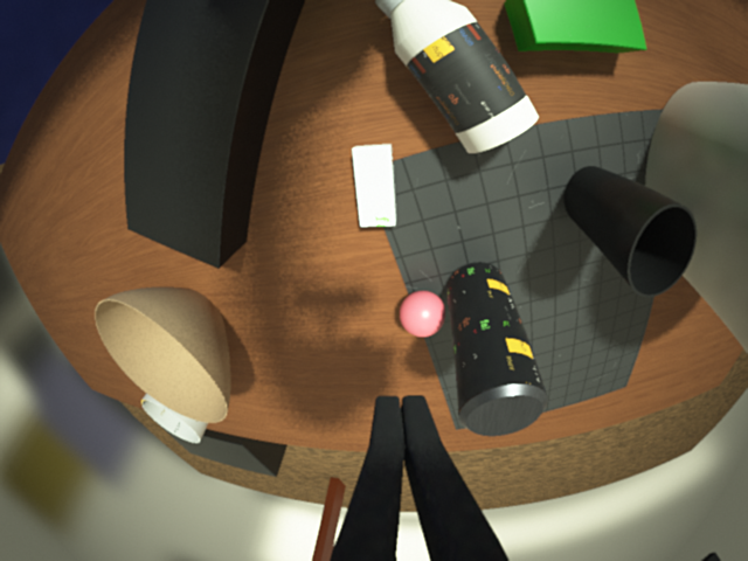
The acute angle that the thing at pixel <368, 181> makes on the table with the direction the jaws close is 85 degrees.
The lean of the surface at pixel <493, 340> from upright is 0 degrees.
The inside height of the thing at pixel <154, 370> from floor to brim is 10 cm.
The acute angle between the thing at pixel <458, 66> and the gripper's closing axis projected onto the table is 52 degrees.
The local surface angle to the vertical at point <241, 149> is 0 degrees.
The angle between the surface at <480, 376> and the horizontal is 90 degrees.
